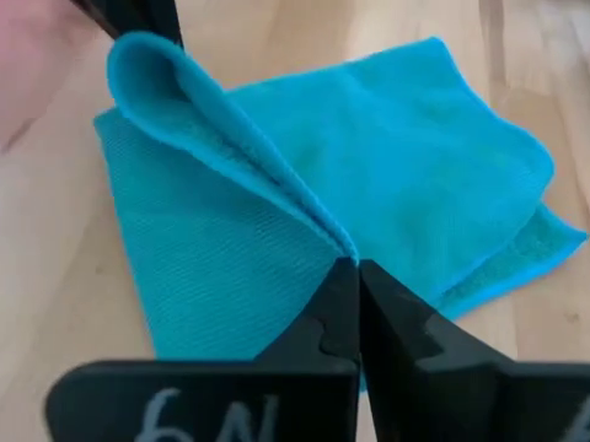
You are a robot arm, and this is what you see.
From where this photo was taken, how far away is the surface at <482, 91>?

roughly 0.252 m

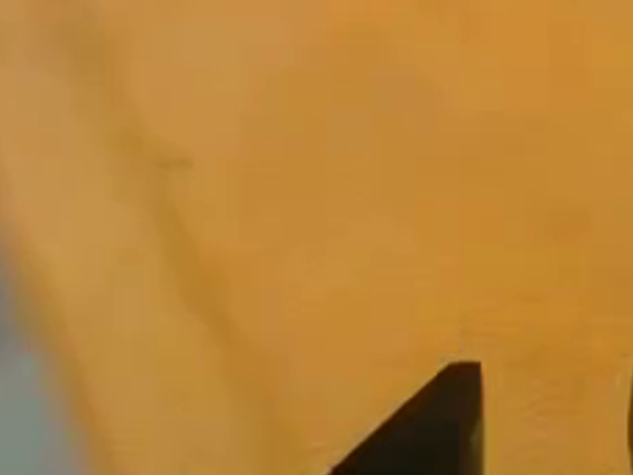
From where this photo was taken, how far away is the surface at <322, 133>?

roughly 0.165 m

